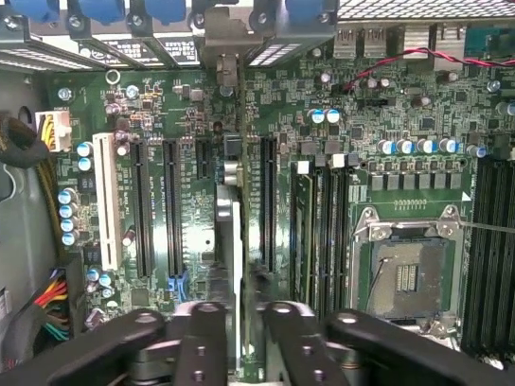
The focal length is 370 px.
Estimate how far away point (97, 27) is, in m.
0.123
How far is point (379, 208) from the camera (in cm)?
24.7
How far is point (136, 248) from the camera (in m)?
0.244
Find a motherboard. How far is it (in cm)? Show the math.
Location: (354, 182)
Opposite edges: (65, 234), (474, 204)
Span in pixels = sqrt((474 - 65)^2 + (234 - 204)^2) = 410 px
Actual span ≈ 26.9 cm
Depth = focal length * actual span / span in pixels = 370 * 26.9 / 410 = 24.3 cm
